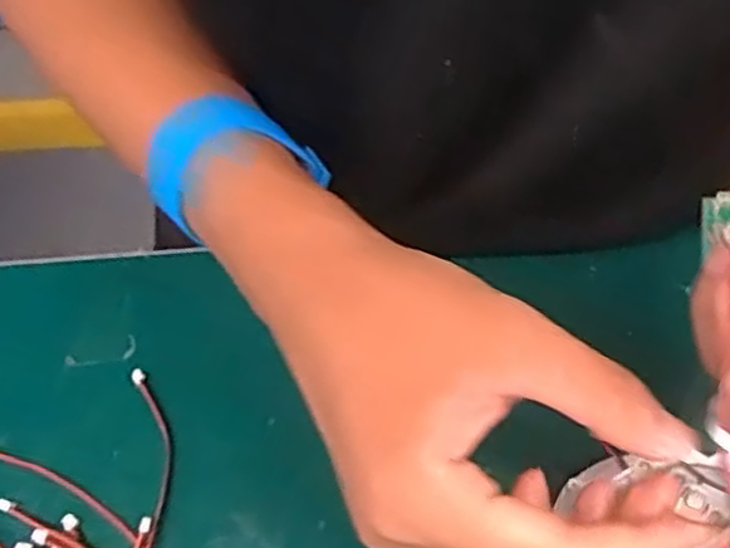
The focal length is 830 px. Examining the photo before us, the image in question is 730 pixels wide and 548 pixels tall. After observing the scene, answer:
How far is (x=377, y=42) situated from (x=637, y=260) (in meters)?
0.169

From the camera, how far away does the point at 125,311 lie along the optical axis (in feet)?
1.261

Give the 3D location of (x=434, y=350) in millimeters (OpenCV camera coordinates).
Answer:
(20, 20, 221)

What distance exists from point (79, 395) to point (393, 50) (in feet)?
0.657

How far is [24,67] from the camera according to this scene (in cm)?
156.8

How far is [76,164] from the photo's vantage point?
1.687 metres

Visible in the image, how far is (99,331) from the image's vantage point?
0.382 meters

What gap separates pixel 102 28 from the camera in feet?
1.168

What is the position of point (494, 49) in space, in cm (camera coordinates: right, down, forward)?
(4.2, -6.9, 25.8)

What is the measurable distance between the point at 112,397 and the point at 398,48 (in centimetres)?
19.4

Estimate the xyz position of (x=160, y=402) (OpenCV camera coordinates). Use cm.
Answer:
(-8.1, 5.4, 36.0)

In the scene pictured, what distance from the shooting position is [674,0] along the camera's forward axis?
0.243 metres

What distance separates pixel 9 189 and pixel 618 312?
4.752 feet

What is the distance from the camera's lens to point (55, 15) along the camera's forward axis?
351mm

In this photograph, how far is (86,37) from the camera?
0.356 metres

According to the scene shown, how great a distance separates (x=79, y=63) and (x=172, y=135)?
85 millimetres

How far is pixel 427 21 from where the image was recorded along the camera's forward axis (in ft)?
0.841
